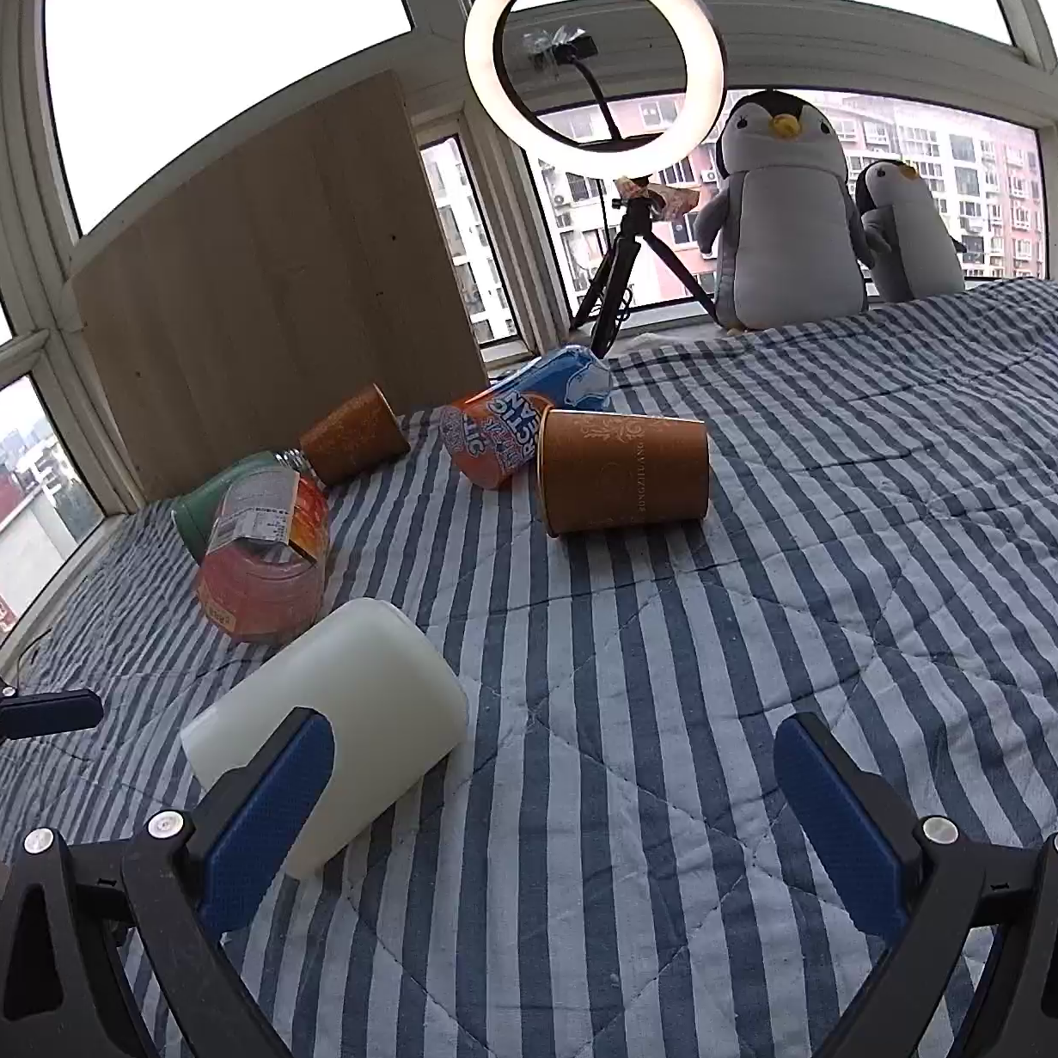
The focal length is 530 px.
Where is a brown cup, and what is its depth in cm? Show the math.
Pixel: (608, 470)
Edge pixels: (537, 473), (708, 463)
Size in pixels = √((708 − 537)² + (473 − 463)²) = 171 px
Actual size ≈ 8.7 cm
Distance = focal length × actual size / size in pixels = 530 × 8.7 / 171 = 27.0 cm
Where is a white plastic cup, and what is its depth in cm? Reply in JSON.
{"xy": [364, 668], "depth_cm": 17.3}
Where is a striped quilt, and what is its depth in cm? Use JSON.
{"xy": [961, 543], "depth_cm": 21.4}
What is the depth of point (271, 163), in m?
0.412
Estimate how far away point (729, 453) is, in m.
0.332
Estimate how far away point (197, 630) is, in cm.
34.3
